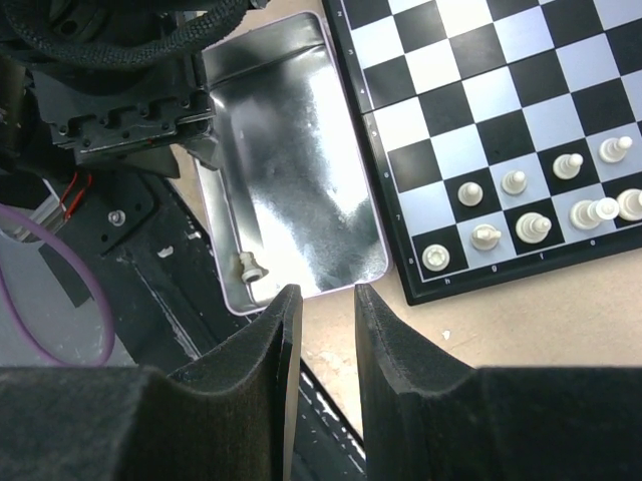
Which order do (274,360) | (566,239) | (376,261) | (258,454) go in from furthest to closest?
(376,261) → (566,239) → (274,360) → (258,454)

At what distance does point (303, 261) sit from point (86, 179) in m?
0.200

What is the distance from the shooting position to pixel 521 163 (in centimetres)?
28.8

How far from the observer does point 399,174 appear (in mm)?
307

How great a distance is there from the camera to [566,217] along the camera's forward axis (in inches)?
10.96

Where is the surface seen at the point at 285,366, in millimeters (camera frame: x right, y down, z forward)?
(-8, 29, 99)

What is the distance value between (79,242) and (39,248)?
0.142ft

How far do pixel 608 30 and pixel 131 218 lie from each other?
1.227 feet

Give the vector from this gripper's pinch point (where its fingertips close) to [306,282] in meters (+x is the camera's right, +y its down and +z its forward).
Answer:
(-0.013, 0.014, 0.182)

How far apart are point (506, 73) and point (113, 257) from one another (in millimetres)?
334

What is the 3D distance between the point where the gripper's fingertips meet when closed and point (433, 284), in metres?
0.166

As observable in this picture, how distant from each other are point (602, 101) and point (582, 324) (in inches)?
5.81

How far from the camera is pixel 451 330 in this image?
0.307m

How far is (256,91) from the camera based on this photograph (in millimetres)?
351

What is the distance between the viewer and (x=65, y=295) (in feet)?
1.237

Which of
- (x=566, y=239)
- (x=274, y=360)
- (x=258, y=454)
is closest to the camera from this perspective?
(x=258, y=454)

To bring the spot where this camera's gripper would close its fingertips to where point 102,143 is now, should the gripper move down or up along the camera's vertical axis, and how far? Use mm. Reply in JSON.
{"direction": "up", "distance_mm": 64}

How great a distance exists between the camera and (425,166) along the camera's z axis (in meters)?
0.303

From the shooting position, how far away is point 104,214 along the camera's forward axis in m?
0.369

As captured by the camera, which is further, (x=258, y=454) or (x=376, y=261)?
(x=376, y=261)

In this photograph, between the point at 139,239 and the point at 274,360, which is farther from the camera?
the point at 139,239

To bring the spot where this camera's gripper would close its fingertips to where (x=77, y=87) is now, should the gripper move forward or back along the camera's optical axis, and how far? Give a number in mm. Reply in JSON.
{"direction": "forward", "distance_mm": 46}

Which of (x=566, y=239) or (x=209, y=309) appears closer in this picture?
(x=566, y=239)

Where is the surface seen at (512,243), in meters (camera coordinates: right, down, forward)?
(0.127, 0.002, 0.286)

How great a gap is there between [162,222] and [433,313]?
22.9 centimetres

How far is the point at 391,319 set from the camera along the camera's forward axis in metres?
0.107

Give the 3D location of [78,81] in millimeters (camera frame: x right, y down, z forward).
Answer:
(-104, -68, 190)
